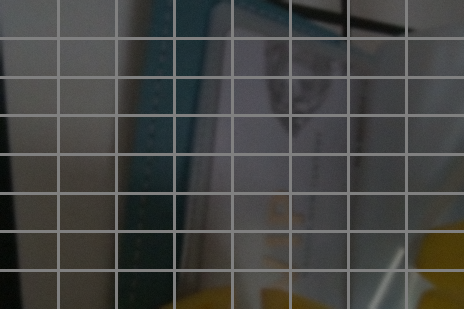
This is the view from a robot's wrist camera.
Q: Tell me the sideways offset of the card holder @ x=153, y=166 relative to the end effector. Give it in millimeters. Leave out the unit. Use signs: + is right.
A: -20
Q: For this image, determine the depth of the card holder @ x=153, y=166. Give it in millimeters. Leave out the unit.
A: 87
